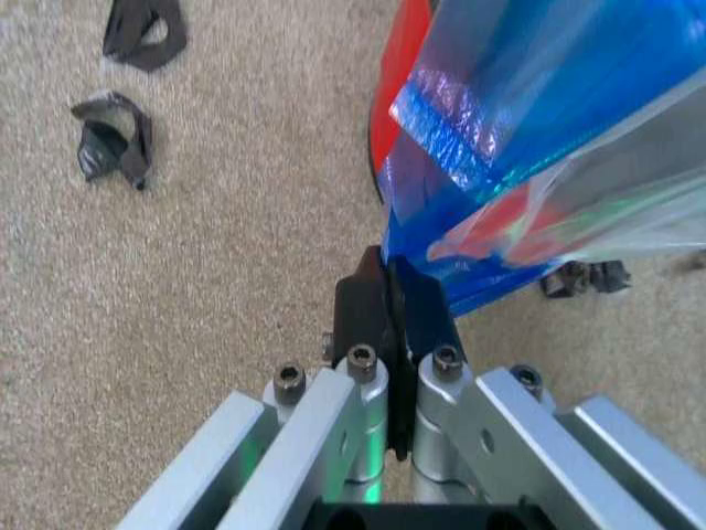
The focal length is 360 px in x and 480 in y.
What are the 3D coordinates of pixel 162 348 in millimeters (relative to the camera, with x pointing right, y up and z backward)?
(-142, -45, -267)

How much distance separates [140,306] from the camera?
0.27 meters

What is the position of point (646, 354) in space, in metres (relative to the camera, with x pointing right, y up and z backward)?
(0.311, -0.069, -0.376)

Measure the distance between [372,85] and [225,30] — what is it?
0.448ft

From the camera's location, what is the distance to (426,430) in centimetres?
9.0

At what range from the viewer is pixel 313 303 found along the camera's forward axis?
30.0 centimetres

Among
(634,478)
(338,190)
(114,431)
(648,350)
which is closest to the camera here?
(634,478)

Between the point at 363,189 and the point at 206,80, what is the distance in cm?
15.2

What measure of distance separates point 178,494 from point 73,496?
0.838 feet

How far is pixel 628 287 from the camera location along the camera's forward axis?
37.3 cm

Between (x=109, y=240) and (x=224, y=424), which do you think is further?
(x=109, y=240)

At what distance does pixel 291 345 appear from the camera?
290 millimetres

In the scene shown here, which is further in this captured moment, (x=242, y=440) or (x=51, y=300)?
(x=51, y=300)

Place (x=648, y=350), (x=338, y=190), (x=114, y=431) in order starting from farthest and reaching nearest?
1. (x=648, y=350)
2. (x=338, y=190)
3. (x=114, y=431)

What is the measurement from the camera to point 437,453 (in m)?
0.09

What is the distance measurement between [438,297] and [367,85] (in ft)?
0.88

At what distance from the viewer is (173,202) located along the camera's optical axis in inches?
11.19

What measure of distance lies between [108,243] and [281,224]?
0.13 meters

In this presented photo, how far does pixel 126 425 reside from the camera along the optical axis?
25.4 cm

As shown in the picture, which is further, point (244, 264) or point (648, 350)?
point (648, 350)

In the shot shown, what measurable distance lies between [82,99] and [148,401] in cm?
18.5

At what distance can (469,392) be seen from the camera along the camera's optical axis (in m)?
0.08

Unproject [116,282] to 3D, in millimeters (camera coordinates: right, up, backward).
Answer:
(-177, -8, -266)
